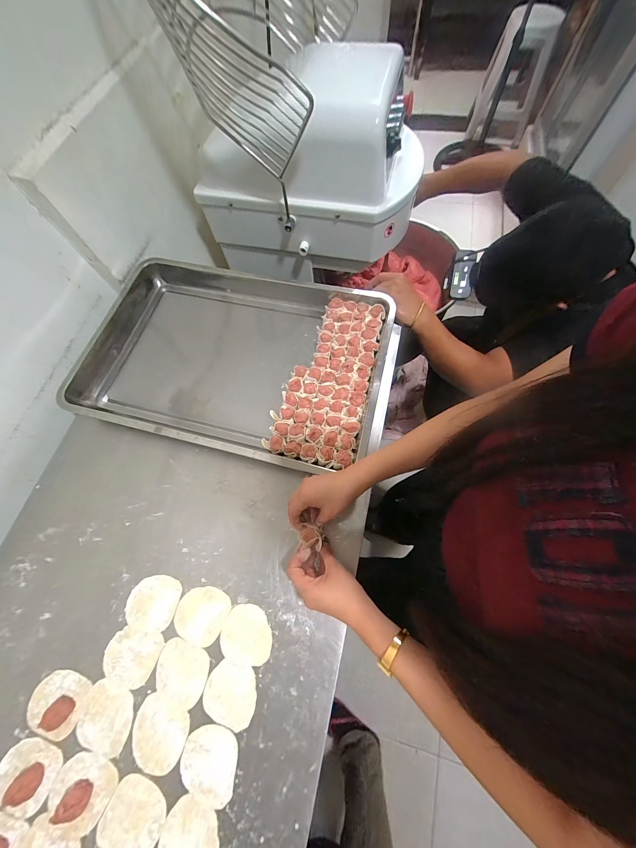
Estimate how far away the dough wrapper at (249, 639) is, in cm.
41.9
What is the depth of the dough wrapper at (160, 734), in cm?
38.5
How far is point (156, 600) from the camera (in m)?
0.44
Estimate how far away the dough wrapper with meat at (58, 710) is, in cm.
39.8
